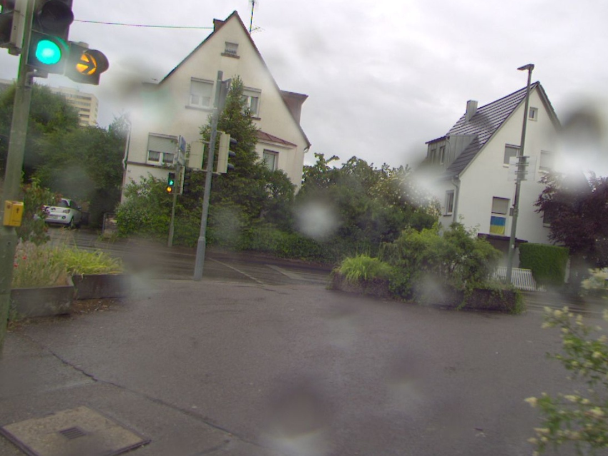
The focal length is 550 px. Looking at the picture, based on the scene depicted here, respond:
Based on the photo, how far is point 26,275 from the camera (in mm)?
6409

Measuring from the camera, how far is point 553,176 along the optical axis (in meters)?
28.2

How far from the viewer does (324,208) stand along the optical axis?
24.5 metres

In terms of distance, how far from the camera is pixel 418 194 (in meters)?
27.0

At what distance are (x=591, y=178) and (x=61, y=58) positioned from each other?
1221 inches

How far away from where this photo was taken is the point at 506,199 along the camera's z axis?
97.2 feet

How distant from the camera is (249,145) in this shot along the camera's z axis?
87.3 feet

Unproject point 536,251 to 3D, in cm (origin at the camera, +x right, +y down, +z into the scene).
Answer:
(1168, 114, 2649)

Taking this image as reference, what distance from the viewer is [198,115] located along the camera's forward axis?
26839 mm

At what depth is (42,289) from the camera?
623 centimetres

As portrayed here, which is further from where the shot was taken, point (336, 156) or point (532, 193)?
point (336, 156)

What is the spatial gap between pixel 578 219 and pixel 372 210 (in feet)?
36.3

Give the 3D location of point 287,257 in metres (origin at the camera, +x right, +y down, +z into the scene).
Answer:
(-0.67, 1.25, 24.56)

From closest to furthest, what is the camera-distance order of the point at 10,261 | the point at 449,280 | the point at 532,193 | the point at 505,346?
1. the point at 10,261
2. the point at 505,346
3. the point at 449,280
4. the point at 532,193

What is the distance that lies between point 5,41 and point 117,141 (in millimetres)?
27117

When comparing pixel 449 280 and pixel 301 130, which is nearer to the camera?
pixel 449 280

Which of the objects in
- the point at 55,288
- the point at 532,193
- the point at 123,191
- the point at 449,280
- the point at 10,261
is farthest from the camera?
the point at 532,193

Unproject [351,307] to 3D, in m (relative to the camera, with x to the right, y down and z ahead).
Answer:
(0.84, 1.36, 9.64)

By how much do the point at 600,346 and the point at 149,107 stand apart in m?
23.3

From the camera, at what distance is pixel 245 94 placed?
89.7 ft

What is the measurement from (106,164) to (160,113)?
6214 millimetres

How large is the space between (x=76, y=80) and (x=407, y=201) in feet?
78.9

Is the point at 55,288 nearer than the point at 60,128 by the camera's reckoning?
Yes
